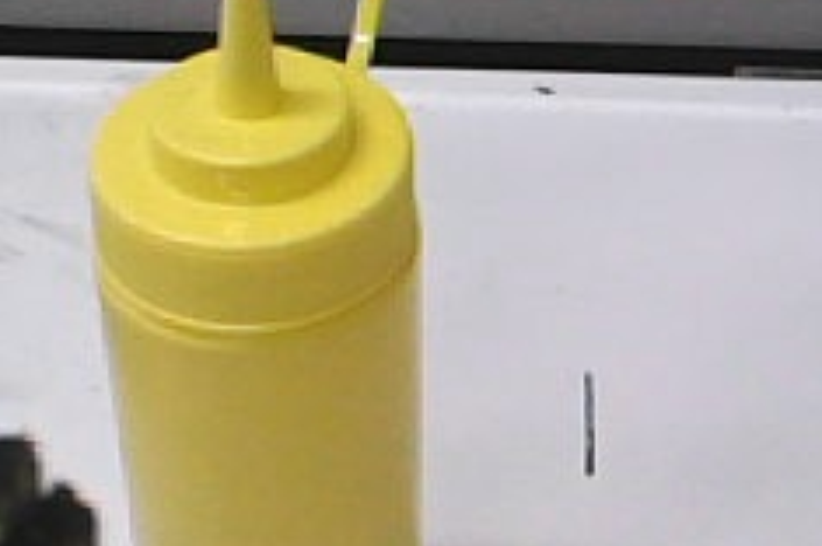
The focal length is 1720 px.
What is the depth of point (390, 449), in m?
0.345
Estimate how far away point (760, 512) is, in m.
0.459
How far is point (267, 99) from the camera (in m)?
0.310
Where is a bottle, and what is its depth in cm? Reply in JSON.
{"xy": [257, 169], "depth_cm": 30.1}
